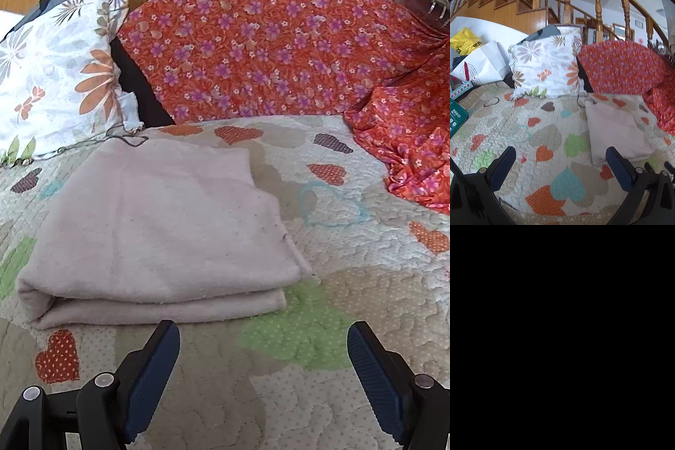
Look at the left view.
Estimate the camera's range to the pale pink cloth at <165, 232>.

Roughly 197 mm.

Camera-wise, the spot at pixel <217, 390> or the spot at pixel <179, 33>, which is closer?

That would be the spot at pixel <217, 390>.

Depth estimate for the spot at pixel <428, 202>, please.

The depth is 295 mm.

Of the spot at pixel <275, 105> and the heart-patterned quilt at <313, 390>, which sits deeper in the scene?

The spot at pixel <275, 105> is more distant.

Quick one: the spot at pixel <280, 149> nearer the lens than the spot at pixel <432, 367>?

No

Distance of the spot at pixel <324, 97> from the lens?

Roughly 561 mm.

